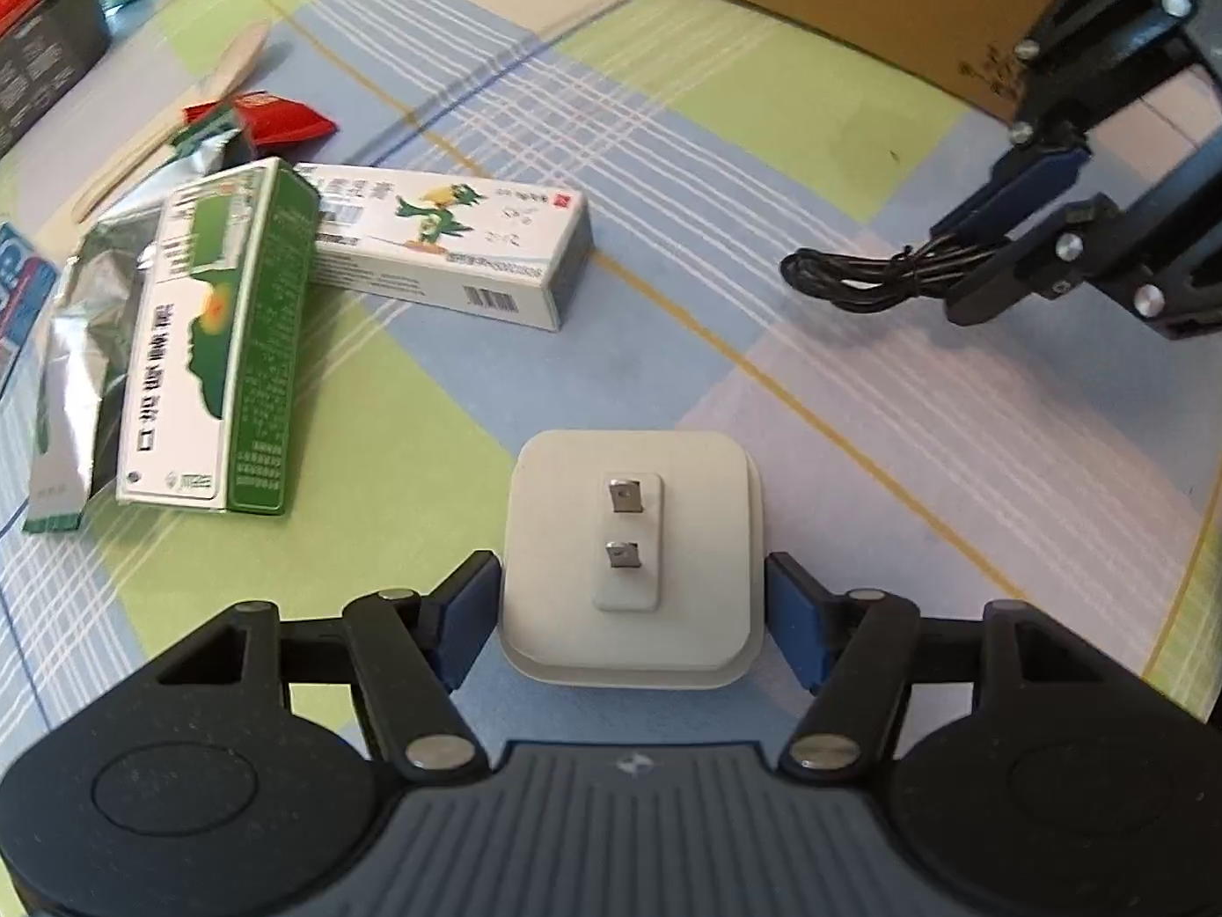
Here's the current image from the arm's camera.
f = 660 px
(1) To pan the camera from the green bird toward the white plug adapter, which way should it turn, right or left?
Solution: right
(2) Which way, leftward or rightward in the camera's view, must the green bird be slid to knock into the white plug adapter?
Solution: rightward
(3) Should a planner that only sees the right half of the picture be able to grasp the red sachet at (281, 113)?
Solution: no
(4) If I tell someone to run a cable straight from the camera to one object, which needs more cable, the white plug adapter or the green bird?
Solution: the green bird
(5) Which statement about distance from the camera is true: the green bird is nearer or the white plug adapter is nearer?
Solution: the white plug adapter is nearer
